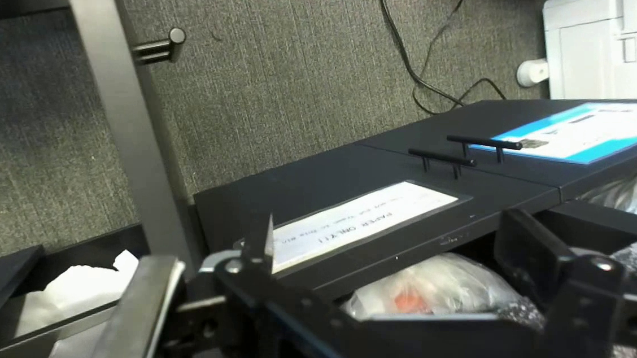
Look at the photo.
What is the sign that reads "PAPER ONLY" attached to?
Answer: A black bin lid or panel
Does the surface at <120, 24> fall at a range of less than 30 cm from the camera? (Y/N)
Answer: Y
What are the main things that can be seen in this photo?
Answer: Black bins or cabinets with bar handles, printed signs, clear plastic bags, a dark cable, a white object in the corner, a grey textured surface and parts of a black gripper.
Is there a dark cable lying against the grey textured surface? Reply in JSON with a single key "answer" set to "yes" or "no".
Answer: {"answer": "yes"}
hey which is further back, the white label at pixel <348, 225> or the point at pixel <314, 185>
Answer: The point at pixel <314, 185>, by depth.
